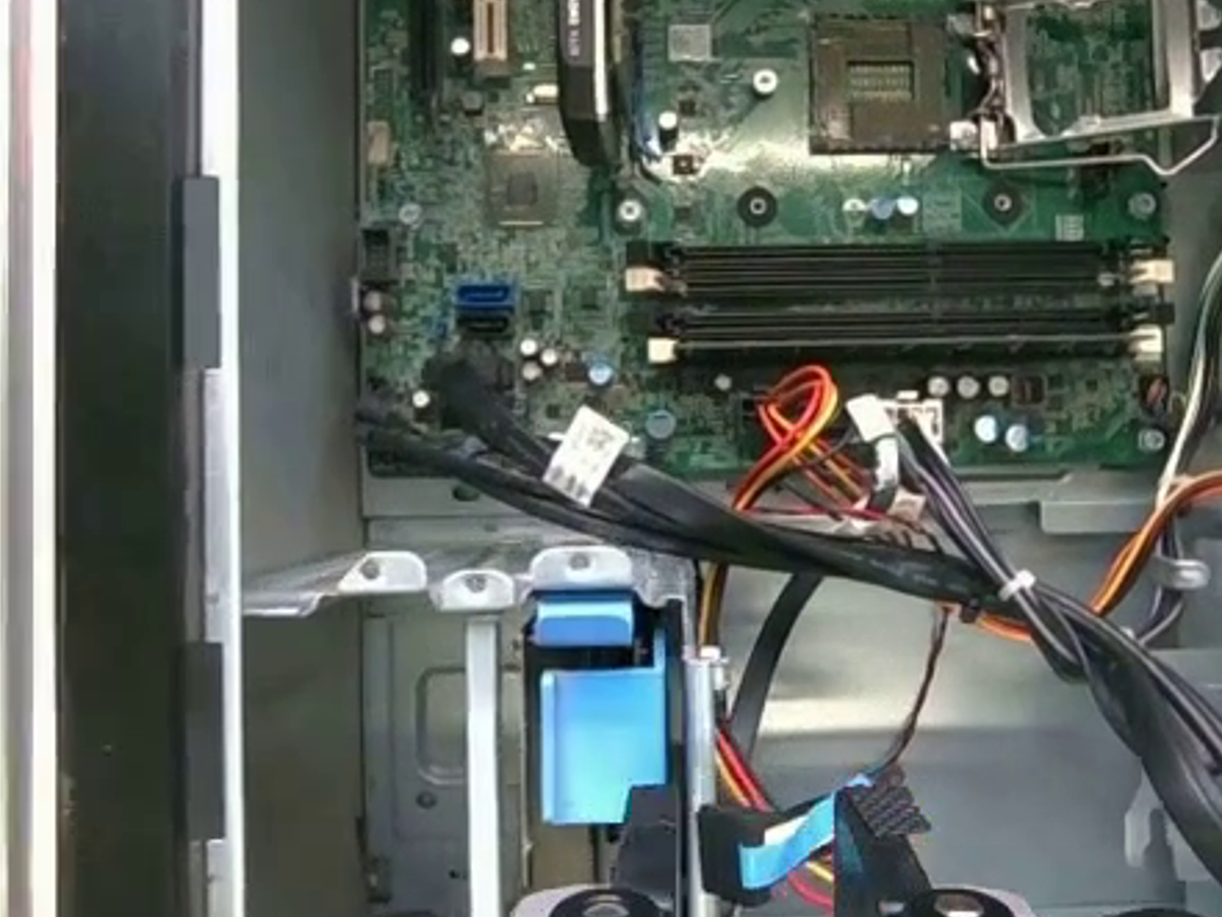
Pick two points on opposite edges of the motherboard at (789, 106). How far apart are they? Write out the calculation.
True size ~ 24.1 cm
Endpoints: (367, 106), (1184, 106)
Size in pixels = 1184 - 367 = 817 px
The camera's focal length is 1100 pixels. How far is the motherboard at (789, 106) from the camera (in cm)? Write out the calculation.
Depth = focal length * true size / size in pixels = 1100 * 24.1 / 817 = 32.4 cm
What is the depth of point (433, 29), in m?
0.33
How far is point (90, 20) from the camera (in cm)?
17.5
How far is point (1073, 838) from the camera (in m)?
0.35
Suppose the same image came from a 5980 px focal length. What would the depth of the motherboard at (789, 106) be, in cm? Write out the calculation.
Depth = focal length * true size / size in pixels = 5980 * 24.1 / 817 = 176.4 cm
